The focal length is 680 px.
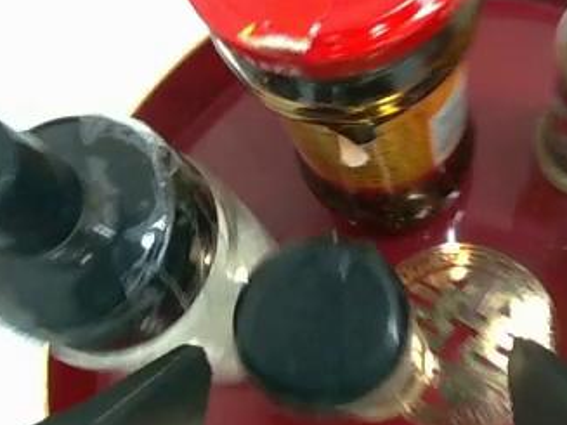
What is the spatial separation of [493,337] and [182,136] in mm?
149

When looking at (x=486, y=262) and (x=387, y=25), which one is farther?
(x=486, y=262)

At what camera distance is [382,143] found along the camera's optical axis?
0.598ft

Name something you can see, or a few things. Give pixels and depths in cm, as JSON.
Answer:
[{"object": "gold emblem", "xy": [489, 342], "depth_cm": 23.9}, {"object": "small black-capped bottle", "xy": [321, 320], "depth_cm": 15.0}]

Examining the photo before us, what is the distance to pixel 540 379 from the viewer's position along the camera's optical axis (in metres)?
0.12

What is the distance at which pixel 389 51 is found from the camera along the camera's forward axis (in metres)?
0.14

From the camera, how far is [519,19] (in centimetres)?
27.4

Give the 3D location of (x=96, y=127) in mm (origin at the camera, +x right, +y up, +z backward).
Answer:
(-43, 20, -170)

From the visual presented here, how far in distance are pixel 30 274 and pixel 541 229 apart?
176 mm

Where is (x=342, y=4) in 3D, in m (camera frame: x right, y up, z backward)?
(0.012, 0.041, -0.137)

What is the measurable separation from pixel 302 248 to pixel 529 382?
0.06m

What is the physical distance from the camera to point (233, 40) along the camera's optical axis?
0.14 metres

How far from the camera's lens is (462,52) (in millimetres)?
161

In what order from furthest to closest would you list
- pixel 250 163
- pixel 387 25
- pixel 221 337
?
pixel 250 163, pixel 221 337, pixel 387 25

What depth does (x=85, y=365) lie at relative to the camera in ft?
0.60

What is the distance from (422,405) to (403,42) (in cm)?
14.7

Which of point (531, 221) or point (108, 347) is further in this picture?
point (531, 221)

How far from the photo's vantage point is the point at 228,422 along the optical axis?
0.835 feet
